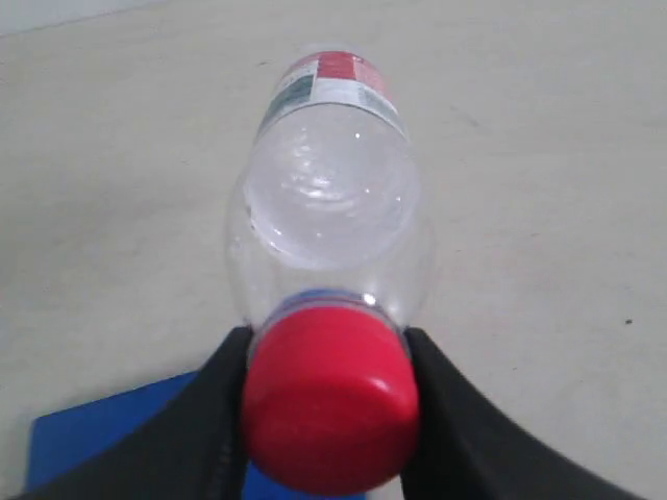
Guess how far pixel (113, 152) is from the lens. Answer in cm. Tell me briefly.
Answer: About 46.7 cm.
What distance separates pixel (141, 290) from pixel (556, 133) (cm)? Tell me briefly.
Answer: It comes to 30.6 cm.
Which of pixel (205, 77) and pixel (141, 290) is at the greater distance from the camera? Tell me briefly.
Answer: Pixel (205, 77) is the more distant one.
